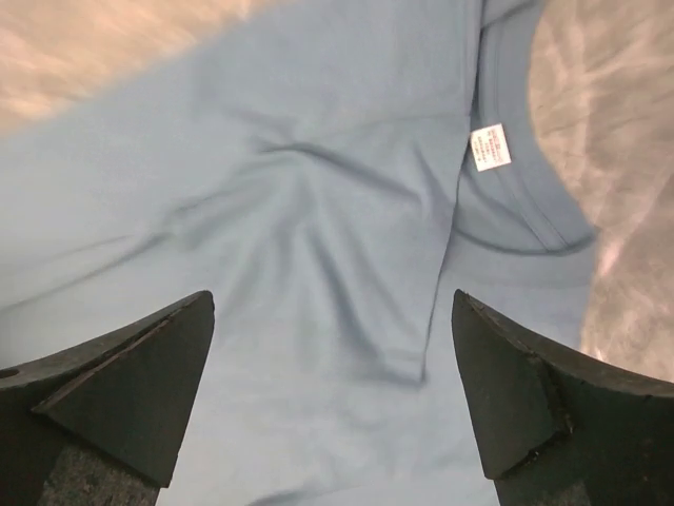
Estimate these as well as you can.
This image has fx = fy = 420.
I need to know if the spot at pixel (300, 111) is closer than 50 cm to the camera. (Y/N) Y
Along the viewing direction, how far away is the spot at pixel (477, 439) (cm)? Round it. 12 cm or so.
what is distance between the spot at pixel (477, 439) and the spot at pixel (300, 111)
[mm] Around 234 mm.
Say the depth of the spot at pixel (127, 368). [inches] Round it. The camera is 4 in from the spot at pixel (127, 368).
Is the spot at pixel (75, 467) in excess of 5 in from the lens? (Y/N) N
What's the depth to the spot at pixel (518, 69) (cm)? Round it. Depth: 25 cm.
